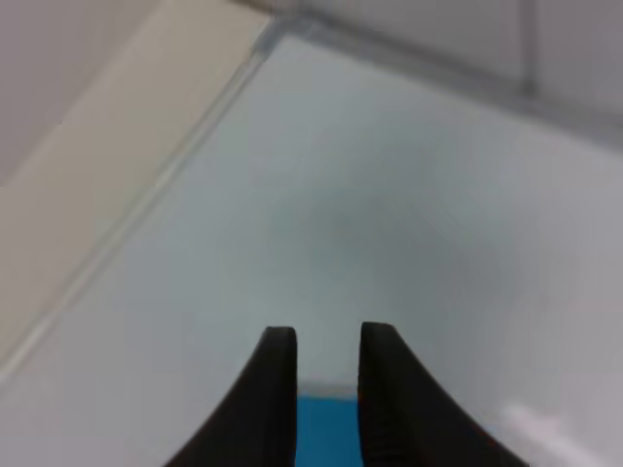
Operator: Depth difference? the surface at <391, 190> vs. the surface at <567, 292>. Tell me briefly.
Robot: 7.4 centimeters more distance.
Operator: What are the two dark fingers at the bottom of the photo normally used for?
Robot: Gripping objects
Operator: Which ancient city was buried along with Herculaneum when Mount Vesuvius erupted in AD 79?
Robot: Pompeii
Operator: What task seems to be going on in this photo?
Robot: Possibly handling a blue object
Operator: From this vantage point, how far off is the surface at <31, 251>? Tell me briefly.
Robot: The surface at <31, 251> sits about 52.1 centimeters away.
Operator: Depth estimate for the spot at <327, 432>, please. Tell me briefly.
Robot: Maybe 37.4 centimeters.
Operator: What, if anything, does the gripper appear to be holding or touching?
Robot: Seemingly a flat-looking blue object
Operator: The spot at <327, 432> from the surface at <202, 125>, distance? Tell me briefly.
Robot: Roughly 29.8 centimeters.
